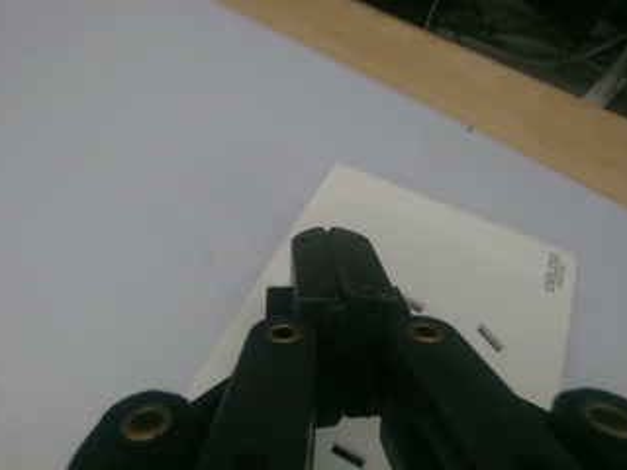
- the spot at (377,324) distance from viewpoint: 7.8 cm
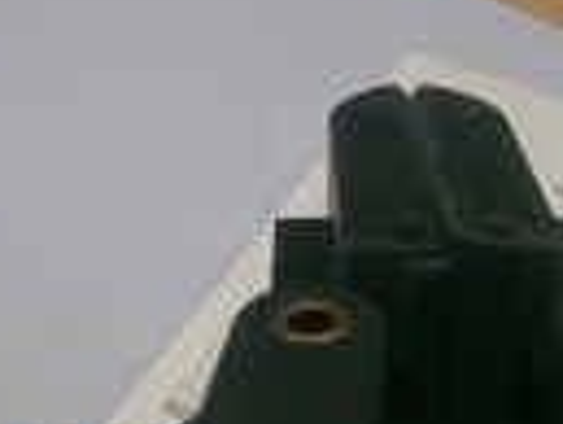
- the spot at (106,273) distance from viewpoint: 26.5 cm
